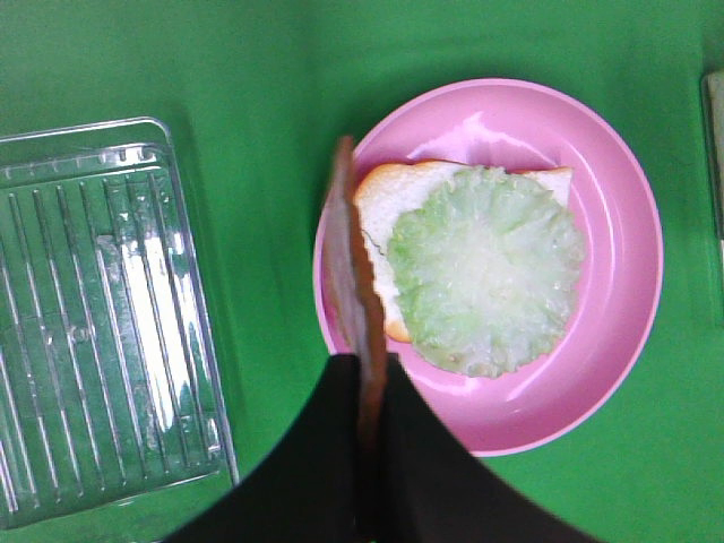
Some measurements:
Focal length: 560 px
What's the distance to pixel (556, 194) from the camera position?
(a) 13 inches
(b) 4 inches
(c) 7 inches
(a)
Where along the depth axis is pixel (625, 518), counting from the camera?
(a) 148 inches
(b) 15 inches
(c) 69 inches
(d) 32 inches
(b)
Estimate depth: pixel (377, 252).
(a) 17 inches
(b) 12 inches
(b)
Estimate the distance from the camera to pixel (178, 338).
(a) 24 inches
(b) 12 inches
(b)
In terms of distance from the camera, does pixel (197, 344) exceed pixel (591, 417)?
(a) No
(b) Yes
(a)
What distance separates pixel (278, 153) from the camera?
(a) 7 inches
(b) 12 inches
(b)
What distance is there between pixel (278, 153) and pixel (556, 194)?
(a) 2 inches
(b) 4 inches
(c) 6 inches
(c)
Tell me the distance between pixel (591, 417) and pixel (377, 252).
(a) 2 inches
(b) 13 inches
(c) 4 inches
(d) 8 inches
(d)
